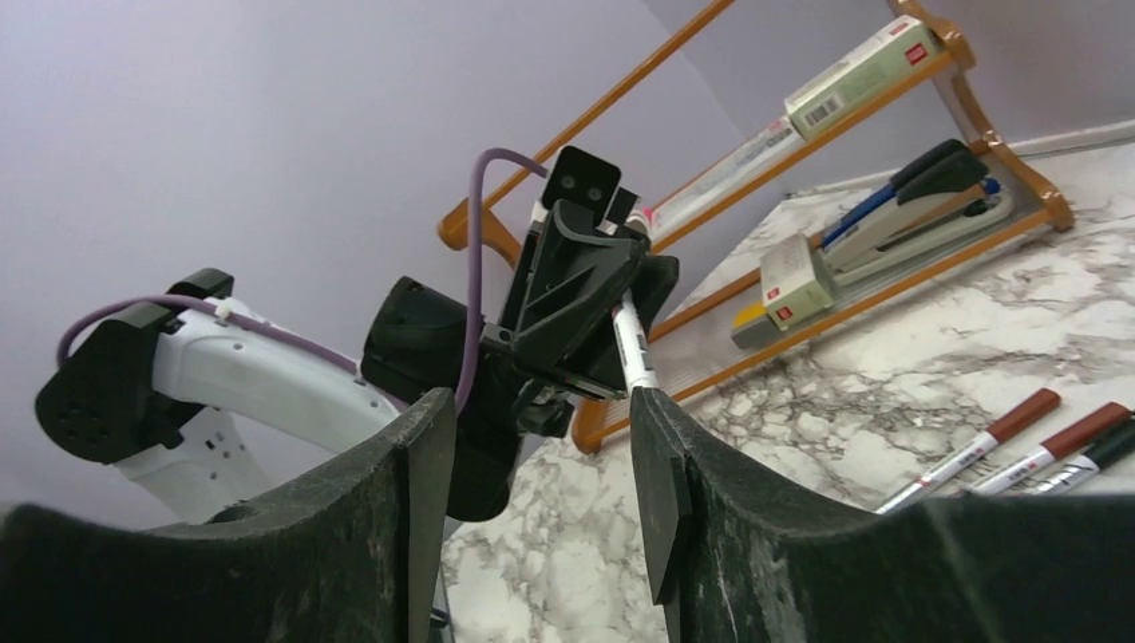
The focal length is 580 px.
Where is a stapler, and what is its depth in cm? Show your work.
Position in the image: (940, 200)
Endpoints: (894, 174), (927, 250)
Span in pixels = √((927 − 894)² + (250 − 174)²) = 83 px
Actual span ≈ 7.6 cm
Distance from the camera = focal length × actual span ÷ span in pixels = 580 × 7.6 ÷ 83 = 53.1 cm
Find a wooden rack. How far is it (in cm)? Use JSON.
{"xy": [944, 73], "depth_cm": 46.5}
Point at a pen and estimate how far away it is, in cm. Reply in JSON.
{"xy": [1041, 401], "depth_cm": 33.3}
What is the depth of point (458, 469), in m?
0.362
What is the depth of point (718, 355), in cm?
64.4
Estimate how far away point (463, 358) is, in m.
0.338
